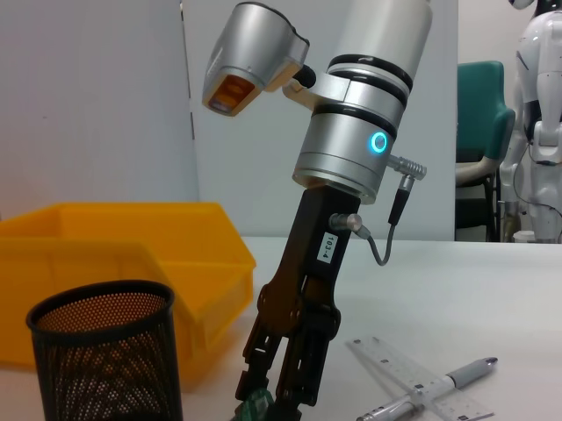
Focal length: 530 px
What's the distance to the green scrap at pixel column 256, row 405 from the camera position?
Roughly 323 mm

Looking at this photo, what's the depth of the spot at pixel column 420, row 262?
Roughly 679 mm

Guess how far the spot at pixel column 538, row 288 is from the lens.
Roughly 569 mm

Camera distance of the spot at pixel column 458, row 117?
Roughly 1782 mm

700 mm: is the spot at pixel column 487, row 395 farther than that from the camera?
No

